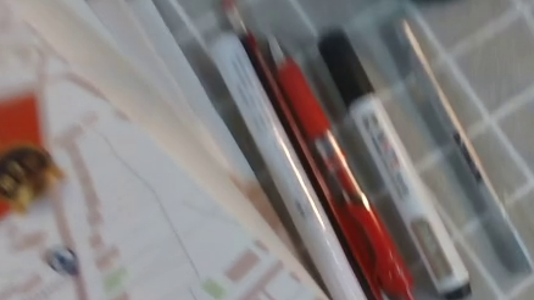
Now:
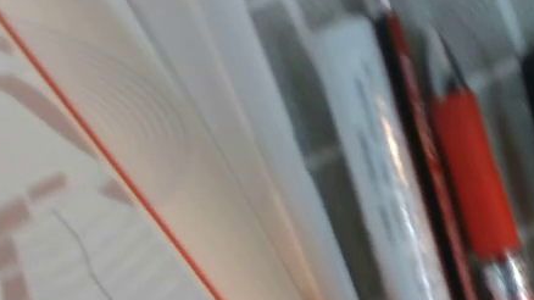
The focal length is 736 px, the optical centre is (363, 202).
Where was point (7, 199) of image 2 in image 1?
[72, 124]
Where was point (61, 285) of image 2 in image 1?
[101, 161]
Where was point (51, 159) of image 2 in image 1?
[90, 104]
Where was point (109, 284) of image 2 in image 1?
[123, 158]
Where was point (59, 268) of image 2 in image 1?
[99, 153]
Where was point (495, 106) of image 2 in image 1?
[310, 68]
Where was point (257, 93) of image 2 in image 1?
[186, 76]
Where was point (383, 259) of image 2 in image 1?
[261, 147]
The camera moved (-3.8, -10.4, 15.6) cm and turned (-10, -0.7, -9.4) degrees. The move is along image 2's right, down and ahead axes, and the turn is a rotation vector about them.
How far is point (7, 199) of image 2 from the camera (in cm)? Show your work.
Match in image 1: (72, 124)
Lens distortion: small
Without the rotation = (72, 124) rotated by (10, 0.7, 9.4) degrees = (99, -57)
Parallax in y = -57 − 199 = -256 px
Pixels from centre = -57 − 202 = -259 px
Depth = (focal length × move down − pixels from centre × move ahead) ÷ parallax = (736 × (-10.4) − (-259) × 15.6) ÷ (-256) = (-7654.4 − (-4040.4)) ÷ (-256) = -3614 ÷ (-256) = 14.1 cm
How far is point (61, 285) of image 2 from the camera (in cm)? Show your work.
Match in image 1: (101, 161)
Lens distortion: small
Without the rotation = (101, 161) rotated by (10, 0.7, 9.4) degrees = (124, -13)
Parallax in y = -13 − 285 = -298 px
Pixels from centre = -13 − 202 = -215 px
Depth = (focal length × move down − pixels from centre × move ahead) ÷ parallax = (736 × (-10.4) − (-215) × 15.6) ÷ (-298) = (-7654.4 − (-3354)) ÷ (-298) = -4300.4 ÷ (-298) = 14.4 cm
